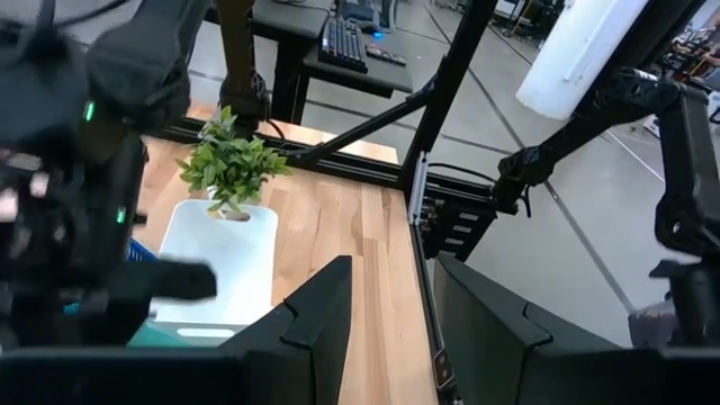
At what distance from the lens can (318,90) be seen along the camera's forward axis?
10.397 ft

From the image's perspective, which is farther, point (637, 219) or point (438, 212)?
point (637, 219)

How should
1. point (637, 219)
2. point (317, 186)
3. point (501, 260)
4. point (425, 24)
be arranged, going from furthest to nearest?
point (425, 24)
point (637, 219)
point (501, 260)
point (317, 186)

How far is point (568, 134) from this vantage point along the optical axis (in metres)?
0.689

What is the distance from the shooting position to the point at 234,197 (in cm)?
52.5

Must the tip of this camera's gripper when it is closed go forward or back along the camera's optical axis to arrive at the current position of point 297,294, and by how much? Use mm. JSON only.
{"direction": "back", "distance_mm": 32}

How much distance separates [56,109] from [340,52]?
40.77 inches

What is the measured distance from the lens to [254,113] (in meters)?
0.669

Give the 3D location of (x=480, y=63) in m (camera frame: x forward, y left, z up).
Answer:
(5.259, -1.707, 2.074)

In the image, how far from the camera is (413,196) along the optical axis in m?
0.749

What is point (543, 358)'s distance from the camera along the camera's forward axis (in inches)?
2.16

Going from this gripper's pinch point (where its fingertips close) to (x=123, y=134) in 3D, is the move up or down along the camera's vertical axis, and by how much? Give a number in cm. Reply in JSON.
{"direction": "up", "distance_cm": 6.7}

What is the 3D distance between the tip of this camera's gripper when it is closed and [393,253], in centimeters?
55.3

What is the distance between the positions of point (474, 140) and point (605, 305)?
5.564ft

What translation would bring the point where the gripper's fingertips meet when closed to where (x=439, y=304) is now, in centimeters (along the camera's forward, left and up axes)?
(-0.8, -1.1, -0.8)

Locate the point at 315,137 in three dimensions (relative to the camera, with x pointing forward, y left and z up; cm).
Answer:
(88.4, 11.6, 16.6)

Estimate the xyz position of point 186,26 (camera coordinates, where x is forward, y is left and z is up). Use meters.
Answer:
(0.312, 0.153, 0.156)

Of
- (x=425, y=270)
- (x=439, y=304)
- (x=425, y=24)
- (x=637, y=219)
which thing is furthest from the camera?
(x=425, y=24)

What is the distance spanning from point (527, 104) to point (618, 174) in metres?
1.265

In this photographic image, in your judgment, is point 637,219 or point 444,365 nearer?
point 444,365

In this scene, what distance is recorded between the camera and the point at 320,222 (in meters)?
0.670

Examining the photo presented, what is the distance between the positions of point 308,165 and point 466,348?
71.7 centimetres

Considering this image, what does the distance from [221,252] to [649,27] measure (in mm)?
4428

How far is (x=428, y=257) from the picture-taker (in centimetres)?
92.4

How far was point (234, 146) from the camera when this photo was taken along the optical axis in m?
0.544

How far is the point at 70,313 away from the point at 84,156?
0.095 meters

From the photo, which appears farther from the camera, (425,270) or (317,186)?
(317,186)
